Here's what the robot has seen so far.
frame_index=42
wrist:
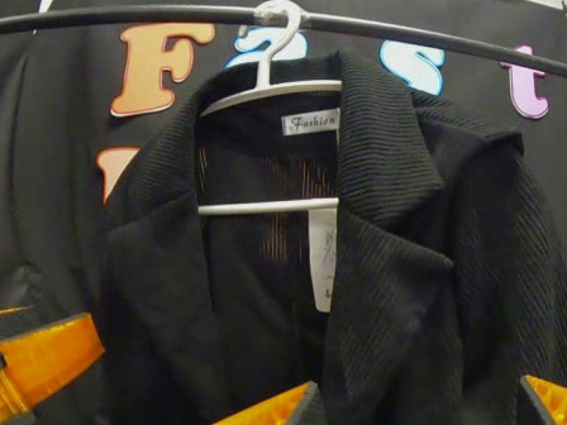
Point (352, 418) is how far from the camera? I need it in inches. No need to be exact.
~8 inches

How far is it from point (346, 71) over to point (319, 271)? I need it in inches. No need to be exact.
~6 inches

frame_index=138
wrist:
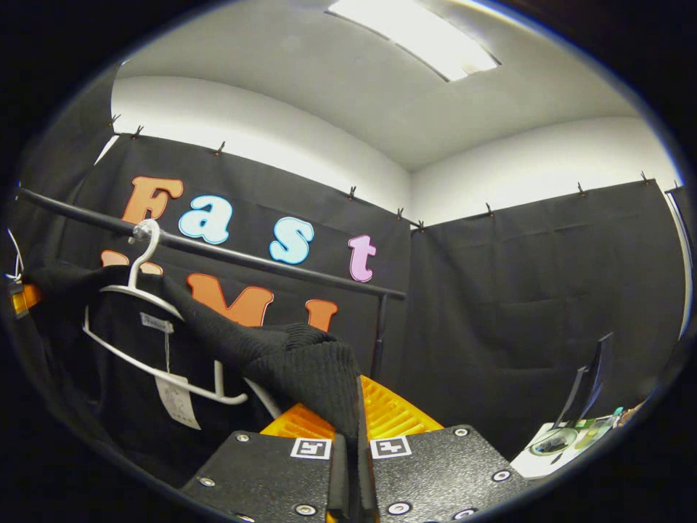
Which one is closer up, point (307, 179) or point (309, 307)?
Point (309, 307)

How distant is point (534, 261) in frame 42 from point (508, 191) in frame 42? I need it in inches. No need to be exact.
~2 inches

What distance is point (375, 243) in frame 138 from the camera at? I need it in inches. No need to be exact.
~56 inches

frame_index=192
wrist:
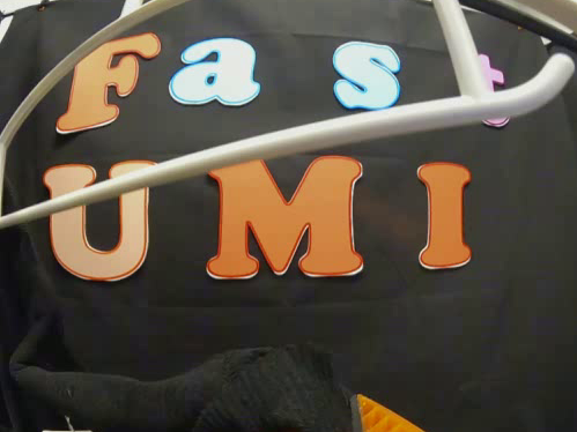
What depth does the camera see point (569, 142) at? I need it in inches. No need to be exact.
~41 inches

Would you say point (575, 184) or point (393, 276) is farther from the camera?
Point (575, 184)

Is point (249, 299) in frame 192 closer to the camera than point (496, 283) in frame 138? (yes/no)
Yes

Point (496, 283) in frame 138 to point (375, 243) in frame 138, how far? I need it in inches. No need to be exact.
~31 inches

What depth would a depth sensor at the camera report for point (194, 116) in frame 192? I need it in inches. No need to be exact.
~35 inches

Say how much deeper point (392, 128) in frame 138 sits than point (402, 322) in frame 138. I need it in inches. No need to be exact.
~29 inches

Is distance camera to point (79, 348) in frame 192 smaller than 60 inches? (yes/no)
Yes

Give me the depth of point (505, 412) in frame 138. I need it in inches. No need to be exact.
~27 inches

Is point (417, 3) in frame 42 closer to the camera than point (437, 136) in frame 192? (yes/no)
No

